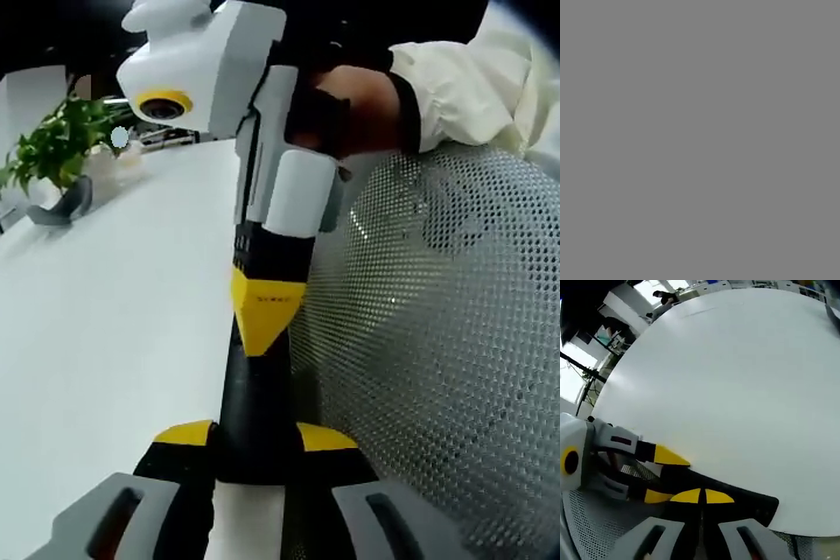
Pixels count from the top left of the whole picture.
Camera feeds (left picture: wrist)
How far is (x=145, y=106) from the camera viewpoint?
0.263 feet

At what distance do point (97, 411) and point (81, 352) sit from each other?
0.194 ft

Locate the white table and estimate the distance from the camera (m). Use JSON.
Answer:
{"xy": [72, 350], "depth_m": 0.143}

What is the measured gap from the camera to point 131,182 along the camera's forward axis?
1.848 ft

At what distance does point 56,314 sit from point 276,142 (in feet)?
0.857

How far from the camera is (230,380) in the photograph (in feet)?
0.394

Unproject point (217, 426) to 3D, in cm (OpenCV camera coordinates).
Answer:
(-2.8, 6.7, 9.6)

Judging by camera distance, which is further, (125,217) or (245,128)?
(125,217)

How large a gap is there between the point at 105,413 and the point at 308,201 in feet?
0.537

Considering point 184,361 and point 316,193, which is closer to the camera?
point 316,193

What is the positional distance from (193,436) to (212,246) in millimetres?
209

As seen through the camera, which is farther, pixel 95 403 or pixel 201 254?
pixel 201 254

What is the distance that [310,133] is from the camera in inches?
2.91

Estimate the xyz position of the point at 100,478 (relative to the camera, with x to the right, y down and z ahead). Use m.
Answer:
(-0.099, 0.110, 0.075)

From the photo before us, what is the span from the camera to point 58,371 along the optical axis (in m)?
0.125

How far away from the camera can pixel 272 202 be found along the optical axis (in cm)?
7.7

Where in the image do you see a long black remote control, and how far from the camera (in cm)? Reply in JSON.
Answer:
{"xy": [252, 403], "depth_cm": 10.2}

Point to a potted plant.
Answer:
(53,147)

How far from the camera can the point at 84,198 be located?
397 millimetres

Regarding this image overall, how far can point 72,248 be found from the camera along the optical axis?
28.4 centimetres
